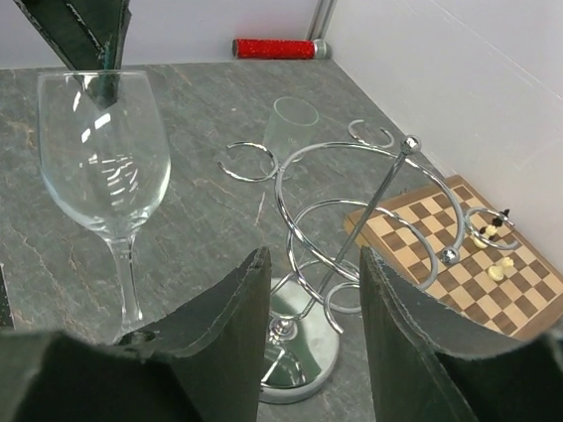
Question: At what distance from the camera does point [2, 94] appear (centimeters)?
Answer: The camera is 64.9 cm from point [2, 94].

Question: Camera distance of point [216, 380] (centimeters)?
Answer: The depth is 6.9 cm.

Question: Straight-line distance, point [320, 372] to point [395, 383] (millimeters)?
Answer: It comes to 413 mm.

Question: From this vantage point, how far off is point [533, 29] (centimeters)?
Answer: 61.8 cm, roughly.

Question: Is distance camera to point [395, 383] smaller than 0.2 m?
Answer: Yes.

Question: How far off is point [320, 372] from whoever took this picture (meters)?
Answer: Close to 0.465 m.

